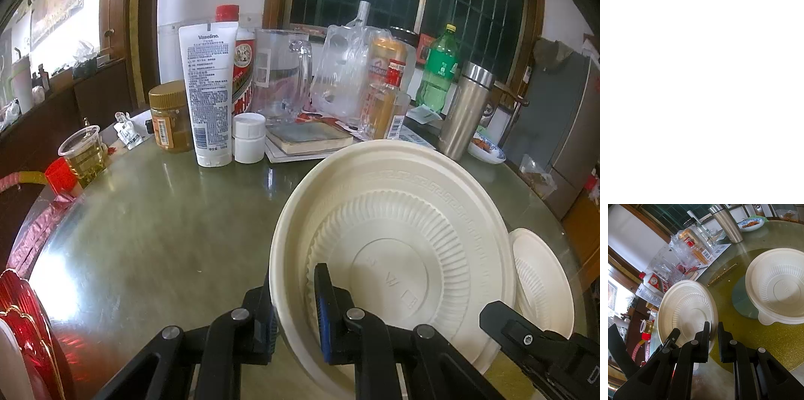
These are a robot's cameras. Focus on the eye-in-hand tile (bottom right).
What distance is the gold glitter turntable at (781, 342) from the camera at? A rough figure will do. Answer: 10 centimeters
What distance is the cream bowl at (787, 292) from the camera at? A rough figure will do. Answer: 12 centimeters
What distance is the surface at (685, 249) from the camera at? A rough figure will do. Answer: 32 centimeters
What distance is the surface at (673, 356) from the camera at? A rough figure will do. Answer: 7 centimeters
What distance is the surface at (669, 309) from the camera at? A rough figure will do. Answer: 20 centimeters
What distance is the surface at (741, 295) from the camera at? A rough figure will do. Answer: 19 centimeters
